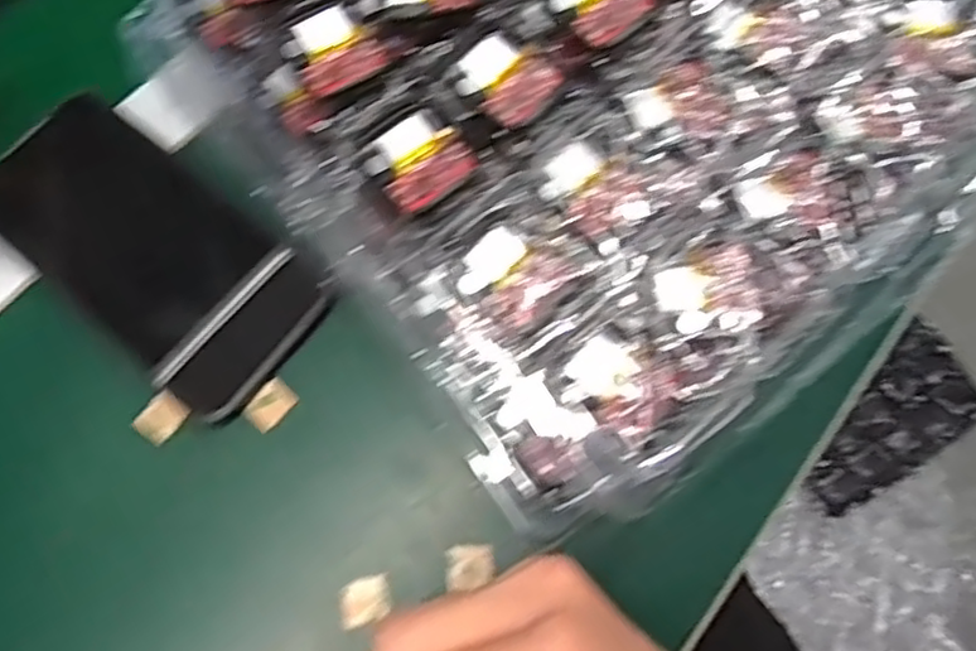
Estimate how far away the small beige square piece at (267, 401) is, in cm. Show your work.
Edge pixels: (288, 386), (252, 426)
Real size ~ 2.2 cm
Size in pixels = sqrt((288 - 252)**2 + (426 - 386)**2) = 54 px
Focal length ~ 800 px
Distance = focal length * real size / size in pixels = 800 * 2.2 / 54 = 32.6 cm
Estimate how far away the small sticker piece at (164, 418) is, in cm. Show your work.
Edge pixels: (178, 399), (144, 438)
Real size ~ 2.1 cm
Size in pixels = sqrt((178 - 144)**2 + (438 - 399)**2) = 52 px
Distance = focal length * real size / size in pixels = 800 * 2.1 / 52 = 32.3 cm
